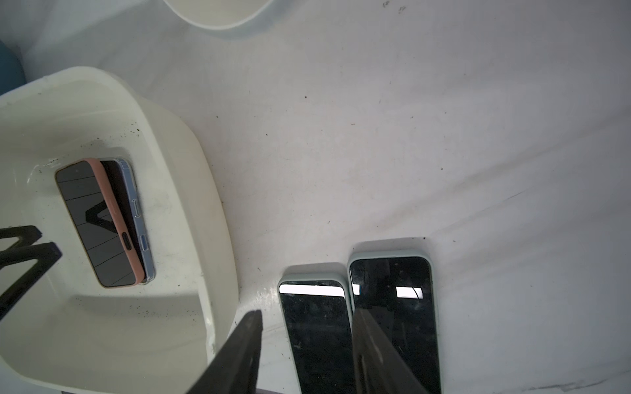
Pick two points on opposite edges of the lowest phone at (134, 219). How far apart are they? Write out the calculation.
Real span ≈ 14.5 cm
Endpoints: (114, 158), (153, 278)
Apparent span = √((153 - 114)² + (278 - 158)²) = 126 px
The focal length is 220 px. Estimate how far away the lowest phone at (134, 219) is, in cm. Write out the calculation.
Depth = focal length × real span / apparent span = 220 × 14.5 / 126 = 25.3 cm
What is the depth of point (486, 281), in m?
0.190
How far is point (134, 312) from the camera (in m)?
0.312
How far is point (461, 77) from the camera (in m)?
0.168
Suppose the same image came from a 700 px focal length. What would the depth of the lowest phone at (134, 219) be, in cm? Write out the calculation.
Depth = focal length × real span / apparent span = 700 × 14.5 / 126 = 80.6 cm
